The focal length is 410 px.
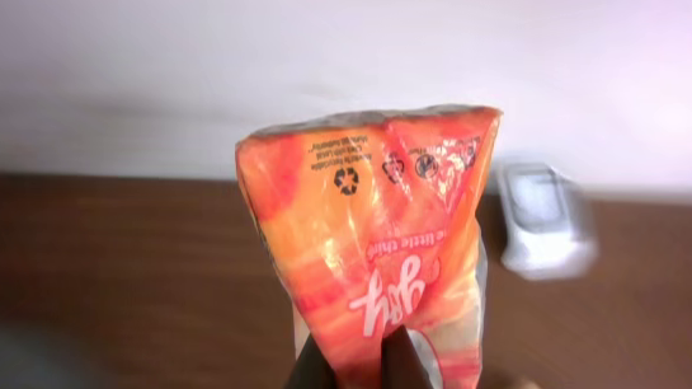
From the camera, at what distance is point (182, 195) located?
0.603 meters

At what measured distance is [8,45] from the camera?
1.481 feet

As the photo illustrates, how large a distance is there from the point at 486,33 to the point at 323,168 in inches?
16.32

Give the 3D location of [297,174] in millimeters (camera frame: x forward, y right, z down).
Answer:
(69, -8, -3)

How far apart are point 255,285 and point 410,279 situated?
1.556 ft

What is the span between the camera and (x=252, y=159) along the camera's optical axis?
0.068m

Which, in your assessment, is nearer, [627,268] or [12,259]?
[12,259]

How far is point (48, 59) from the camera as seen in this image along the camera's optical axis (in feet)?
1.516

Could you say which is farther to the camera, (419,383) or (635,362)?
(635,362)

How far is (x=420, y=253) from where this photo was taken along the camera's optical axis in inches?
3.18

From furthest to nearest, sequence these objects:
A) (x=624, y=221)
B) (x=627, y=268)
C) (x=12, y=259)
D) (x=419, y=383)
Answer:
(x=624, y=221), (x=627, y=268), (x=12, y=259), (x=419, y=383)

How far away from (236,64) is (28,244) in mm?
367

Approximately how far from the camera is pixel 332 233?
71mm

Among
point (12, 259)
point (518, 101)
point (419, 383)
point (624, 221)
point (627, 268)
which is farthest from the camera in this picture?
point (624, 221)

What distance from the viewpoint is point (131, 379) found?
45.3 cm

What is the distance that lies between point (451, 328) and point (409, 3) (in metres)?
0.378

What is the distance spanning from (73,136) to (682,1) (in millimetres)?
717

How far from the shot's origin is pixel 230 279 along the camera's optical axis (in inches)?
20.87

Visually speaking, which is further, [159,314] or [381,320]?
[159,314]

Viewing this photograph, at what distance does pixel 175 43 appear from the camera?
0.442 meters

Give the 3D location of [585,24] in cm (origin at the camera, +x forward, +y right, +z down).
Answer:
(40.9, 24.4, -17.3)

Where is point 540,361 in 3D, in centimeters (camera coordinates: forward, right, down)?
(48.5, 23.6, 20.3)

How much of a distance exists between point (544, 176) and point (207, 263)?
0.459 meters
